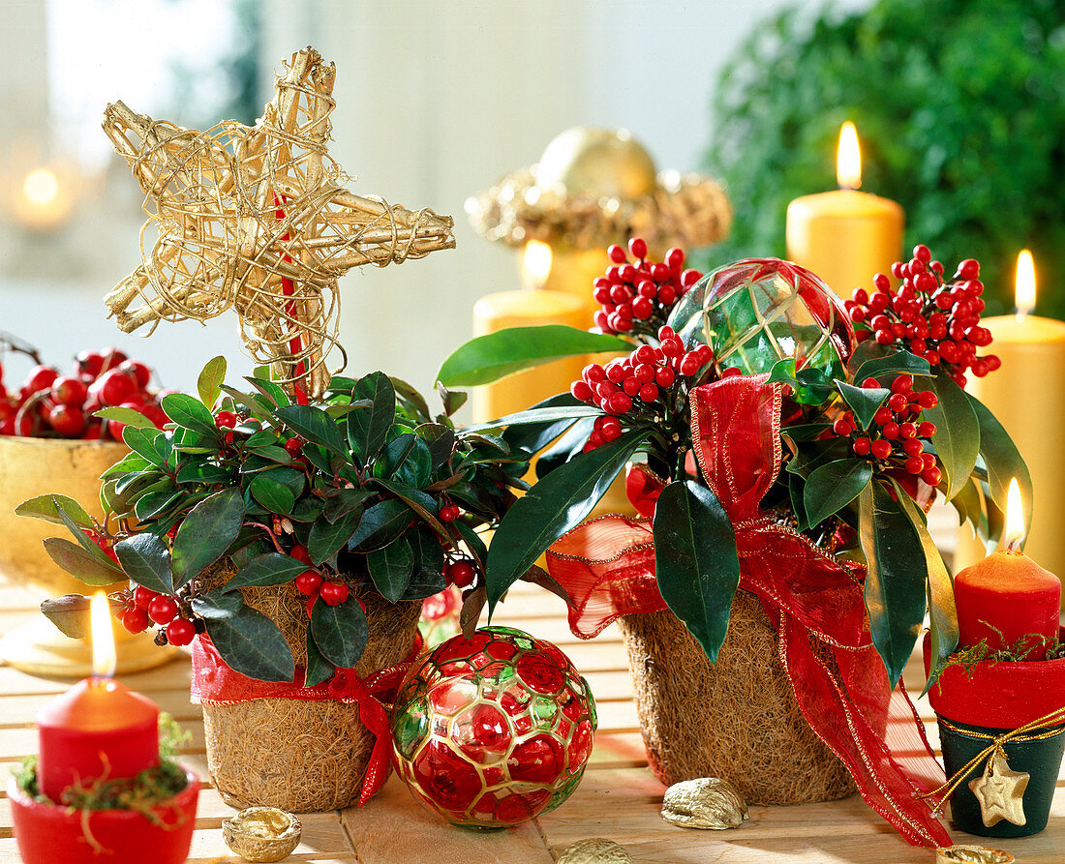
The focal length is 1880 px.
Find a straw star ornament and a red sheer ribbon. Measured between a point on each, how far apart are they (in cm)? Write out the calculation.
Straw star ornament: pixel (259, 223), depth ≈ 83.4 cm
Red sheer ribbon: pixel (784, 596), depth ≈ 81.8 cm
Offset across the image ≈ 28.2 cm
Depth offset = 83.4 − 81.8 = 1.6 cm
Distance = √(offset across the image² + depth offset²) = √(28.2² + 1.6²) = 28.2 cm
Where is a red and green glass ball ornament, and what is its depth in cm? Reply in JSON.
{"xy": [492, 729], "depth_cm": 79.8}
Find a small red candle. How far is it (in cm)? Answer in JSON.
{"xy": [95, 724], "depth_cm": 69.1}
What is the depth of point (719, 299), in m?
0.842
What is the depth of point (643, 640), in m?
0.867
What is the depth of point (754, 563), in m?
0.821
